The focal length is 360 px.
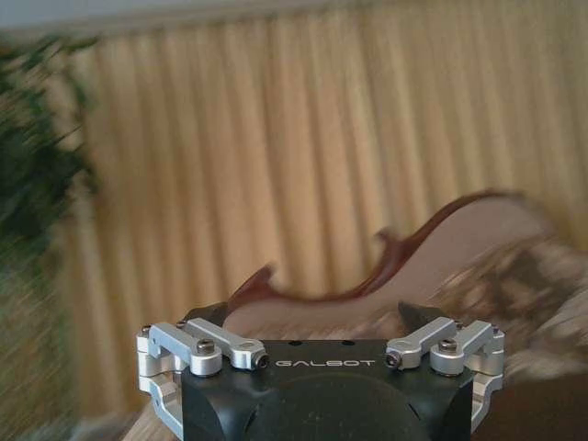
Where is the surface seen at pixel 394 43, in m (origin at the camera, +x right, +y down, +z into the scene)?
(0.617, -1.137, 2.256)

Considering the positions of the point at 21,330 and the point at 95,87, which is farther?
the point at 95,87

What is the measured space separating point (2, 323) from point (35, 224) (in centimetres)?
41.2

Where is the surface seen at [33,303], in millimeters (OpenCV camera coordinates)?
(-1074, 322, 1466)

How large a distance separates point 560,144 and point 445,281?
1.50m

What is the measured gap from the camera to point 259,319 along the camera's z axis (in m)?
1.57

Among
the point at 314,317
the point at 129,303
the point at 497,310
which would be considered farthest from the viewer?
the point at 129,303

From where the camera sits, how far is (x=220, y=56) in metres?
2.19

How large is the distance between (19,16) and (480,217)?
248.6 centimetres

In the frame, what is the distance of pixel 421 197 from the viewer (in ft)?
7.41

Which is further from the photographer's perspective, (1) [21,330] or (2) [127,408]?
(2) [127,408]

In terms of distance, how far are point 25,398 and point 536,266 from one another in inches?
83.72

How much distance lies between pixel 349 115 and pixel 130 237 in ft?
4.96

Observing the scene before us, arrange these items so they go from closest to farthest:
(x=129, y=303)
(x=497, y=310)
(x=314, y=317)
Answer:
(x=497, y=310)
(x=314, y=317)
(x=129, y=303)

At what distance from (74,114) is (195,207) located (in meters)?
0.88

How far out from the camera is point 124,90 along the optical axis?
215.2 centimetres

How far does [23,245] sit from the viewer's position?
1.47 m

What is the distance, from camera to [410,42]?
2.27m

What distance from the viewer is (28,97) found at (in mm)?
1552

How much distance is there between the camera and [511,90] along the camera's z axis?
229.4 cm

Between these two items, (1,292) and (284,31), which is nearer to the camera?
(1,292)

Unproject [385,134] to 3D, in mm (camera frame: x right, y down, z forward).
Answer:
(555, -562, 2249)

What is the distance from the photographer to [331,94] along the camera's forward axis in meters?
2.22
